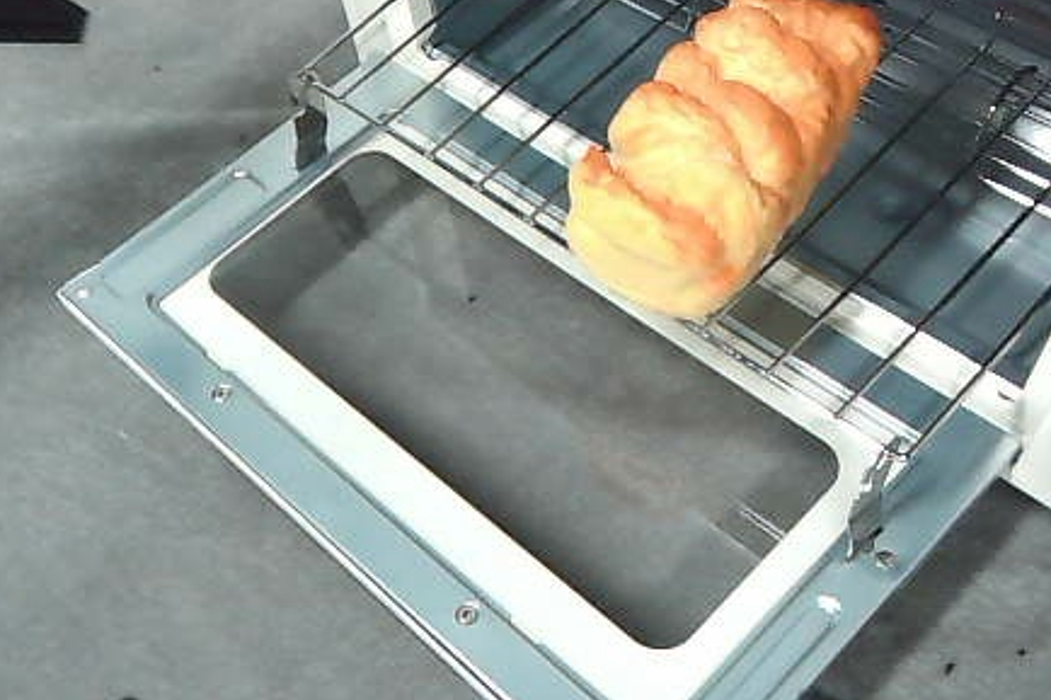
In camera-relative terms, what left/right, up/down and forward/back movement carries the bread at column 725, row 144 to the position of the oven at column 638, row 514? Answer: Left: 1.0 cm; down: 10.3 cm; forward: 8.3 cm.
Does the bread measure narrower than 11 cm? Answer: Yes.
